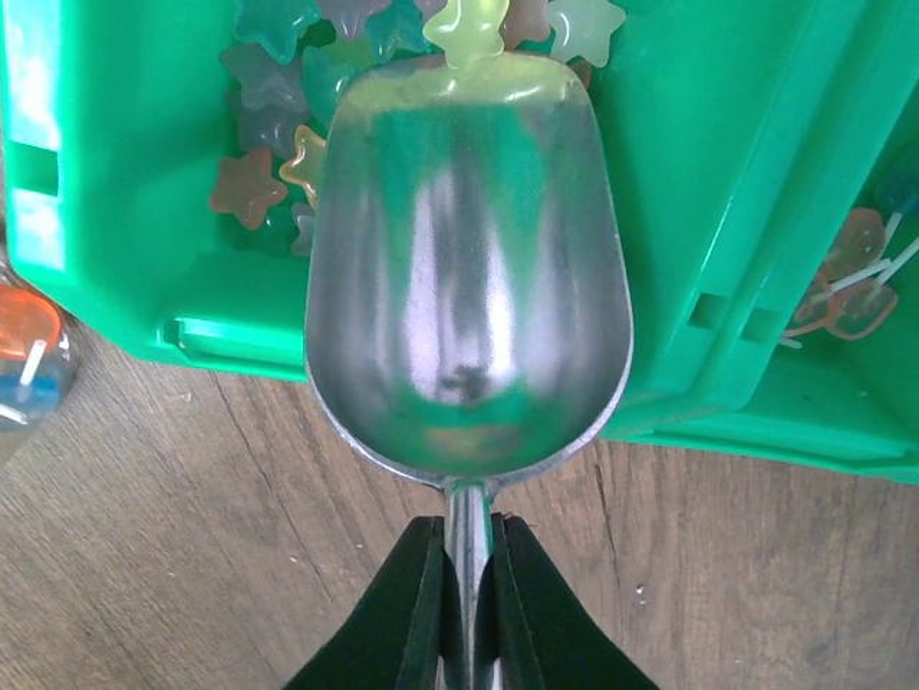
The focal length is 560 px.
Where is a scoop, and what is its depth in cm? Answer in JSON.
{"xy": [467, 273], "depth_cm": 10.6}
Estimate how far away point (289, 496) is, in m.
0.21
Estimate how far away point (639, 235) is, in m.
0.12
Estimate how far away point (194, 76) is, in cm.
11.6
